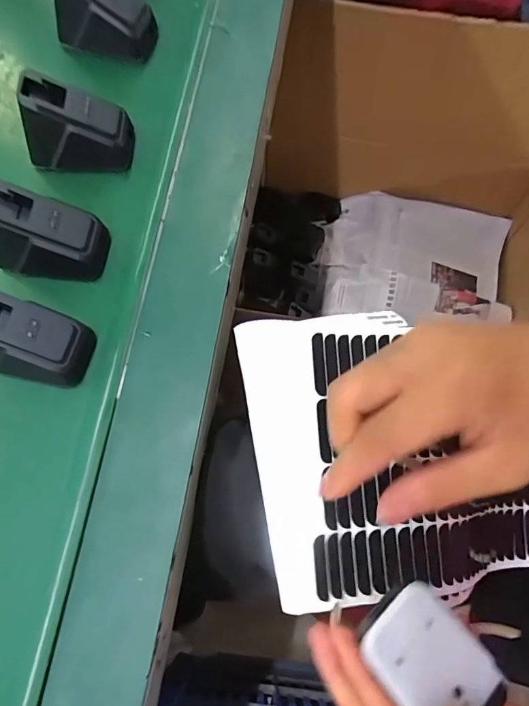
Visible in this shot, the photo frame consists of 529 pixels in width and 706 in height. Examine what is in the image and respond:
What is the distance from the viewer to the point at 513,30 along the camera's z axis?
2.122 feet

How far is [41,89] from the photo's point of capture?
1.038ft

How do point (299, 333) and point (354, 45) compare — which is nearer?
point (299, 333)

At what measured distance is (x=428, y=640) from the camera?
0.158 m

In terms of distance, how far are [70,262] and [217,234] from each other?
0.320ft

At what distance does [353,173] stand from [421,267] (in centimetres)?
21.5

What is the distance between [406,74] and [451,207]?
27.3cm

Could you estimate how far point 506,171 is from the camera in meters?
0.795

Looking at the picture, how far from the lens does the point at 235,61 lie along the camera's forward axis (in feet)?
1.246

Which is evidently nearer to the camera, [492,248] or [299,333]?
[299,333]

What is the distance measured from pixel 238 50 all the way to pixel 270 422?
11.88 inches

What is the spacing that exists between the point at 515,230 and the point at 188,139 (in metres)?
0.741

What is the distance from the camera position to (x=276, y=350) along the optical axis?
25.2 cm

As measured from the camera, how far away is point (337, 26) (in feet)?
2.193

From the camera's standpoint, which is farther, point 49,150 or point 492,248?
point 492,248

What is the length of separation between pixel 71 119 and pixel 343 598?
13.64 inches

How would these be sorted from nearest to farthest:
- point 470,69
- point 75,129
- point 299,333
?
point 299,333 → point 75,129 → point 470,69

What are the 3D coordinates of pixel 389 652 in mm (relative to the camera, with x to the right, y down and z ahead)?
(53, 127, 150)

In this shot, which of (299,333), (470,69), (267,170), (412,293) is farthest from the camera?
(267,170)

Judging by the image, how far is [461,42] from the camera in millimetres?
646

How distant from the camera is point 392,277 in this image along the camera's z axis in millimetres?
796

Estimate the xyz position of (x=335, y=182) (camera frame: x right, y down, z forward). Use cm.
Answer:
(13.3, -29.7, 88.6)

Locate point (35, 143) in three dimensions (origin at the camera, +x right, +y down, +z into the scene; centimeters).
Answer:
(-15.6, -13.2, 32.2)
